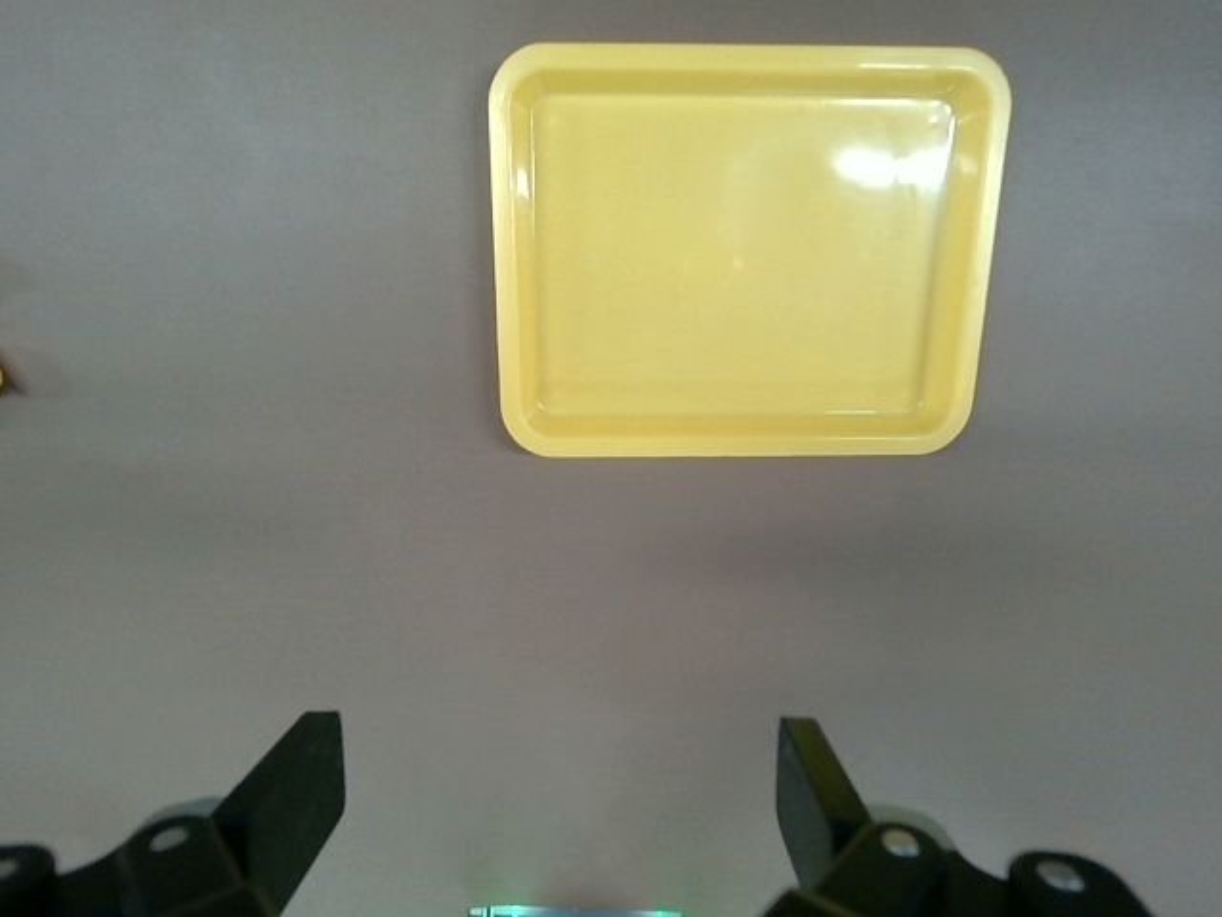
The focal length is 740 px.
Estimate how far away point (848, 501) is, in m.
0.565
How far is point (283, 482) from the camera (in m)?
0.550
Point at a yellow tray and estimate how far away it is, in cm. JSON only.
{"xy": [745, 234], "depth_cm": 51.1}
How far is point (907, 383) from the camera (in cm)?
54.3
